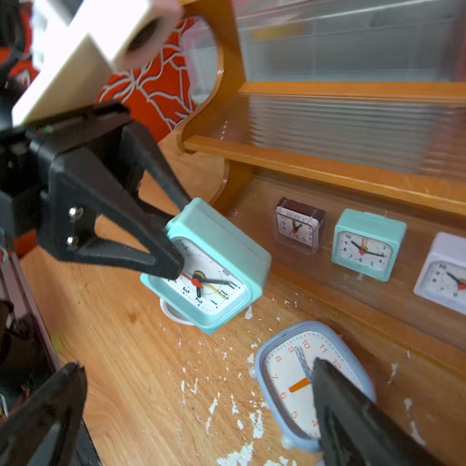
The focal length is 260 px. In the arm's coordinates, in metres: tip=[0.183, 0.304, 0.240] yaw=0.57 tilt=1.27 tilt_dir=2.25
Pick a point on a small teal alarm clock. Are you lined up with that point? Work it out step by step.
Small teal alarm clock: at (221, 282)
Spot straight below the gripper: (277, 457)
Offset right in the picture ≈ 0.006 m (measured parallel to the ground, though from here the point appears left of the landing spot)
Offset up in the picture ≈ 0.050 m
Picture right, in the arm's axes = (cos(yaw), sin(yaw)) = (cos(0.57), sin(0.57)) = (0.842, 0.540)
Picture up, in the arm's axes = (-sin(yaw), cos(yaw)) = (-0.540, 0.842)
Move = offset right * picture right + offset up * picture up = 0.006 * (0.842, 0.540) + 0.050 * (-0.540, 0.842) = (-0.022, 0.045) m
Target = tip + move = (0.183, 0.304) + (-0.022, 0.045) = (0.161, 0.349) m
Distance to move = sqrt((-0.022)^2 + 0.045^2) = 0.050 m
Lined up (within 0.02 m)? 0.050 >= 0.02, so no
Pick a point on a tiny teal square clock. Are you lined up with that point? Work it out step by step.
Tiny teal square clock: at (368, 235)
Spot straight below the gripper: (277, 457)
Offset right in the picture ≈ 0.135 m
Offset up in the picture ≈ 0.155 m
Picture right, in the arm's axes = (cos(yaw), sin(yaw)) = (cos(0.57), sin(0.57)) = (0.842, 0.540)
Picture up, in the arm's axes = (-sin(yaw), cos(yaw)) = (-0.540, 0.842)
Move = offset right * picture right + offset up * picture up = 0.135 * (0.842, 0.540) + 0.155 * (-0.540, 0.842) = (0.030, 0.203) m
Target = tip + move = (0.183, 0.304) + (0.030, 0.203) = (0.213, 0.507) m
Distance to move = sqrt(0.030^2 + 0.203^2) = 0.205 m
Lined up (within 0.02 m)? 0.205 >= 0.02, so no
